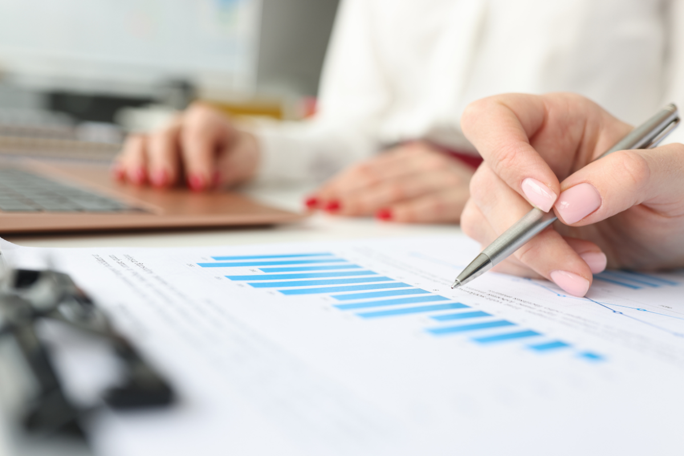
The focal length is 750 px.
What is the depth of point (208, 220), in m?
0.397
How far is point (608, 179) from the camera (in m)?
0.297
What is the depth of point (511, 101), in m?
0.338
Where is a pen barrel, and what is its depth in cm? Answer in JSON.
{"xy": [648, 131], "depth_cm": 33.6}
